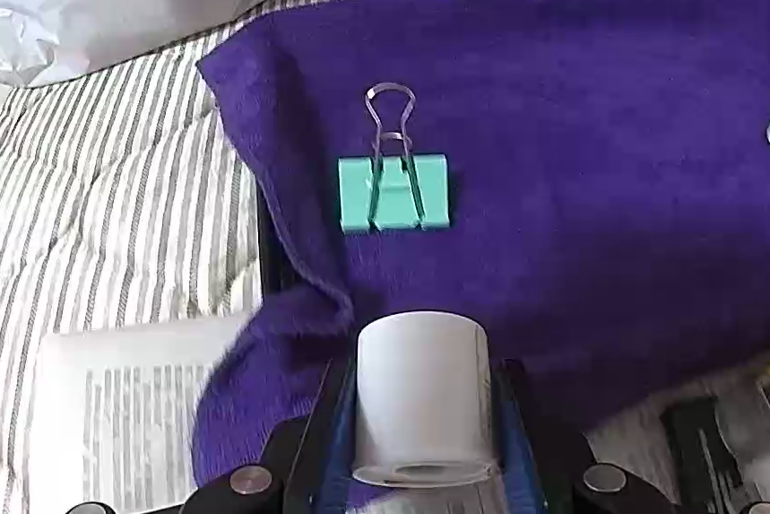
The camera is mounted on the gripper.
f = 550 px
Jaw opening for the white cylinder seen at [425, 387]? Report lengths in inches. Leave out the unit.
1.0
Estimate the real-world distance between the white cylinder seen at [425, 387] and the teal binder clip seen at [410, 192]. Report lengths in inches. Leave out the unit.
4.5
What is the distance between the camera and the white cylinder seen at [425, 387]? Report lengths in inches. Leave out the unit.
4.0
